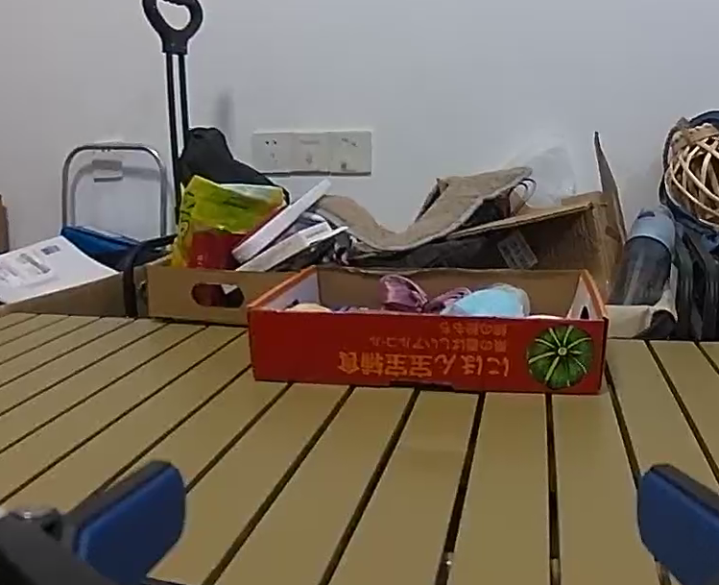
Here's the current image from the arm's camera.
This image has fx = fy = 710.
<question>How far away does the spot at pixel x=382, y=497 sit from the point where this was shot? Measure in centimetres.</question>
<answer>43.2 cm</answer>
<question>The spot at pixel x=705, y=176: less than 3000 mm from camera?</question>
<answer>yep</answer>
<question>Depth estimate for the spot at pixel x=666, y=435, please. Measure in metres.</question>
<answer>0.500 m</answer>
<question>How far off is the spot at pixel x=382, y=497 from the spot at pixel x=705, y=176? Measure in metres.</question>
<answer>0.901 m</answer>
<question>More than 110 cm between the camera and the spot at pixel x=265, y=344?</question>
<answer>nope</answer>
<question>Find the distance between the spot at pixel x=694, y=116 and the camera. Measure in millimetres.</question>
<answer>1201 mm</answer>
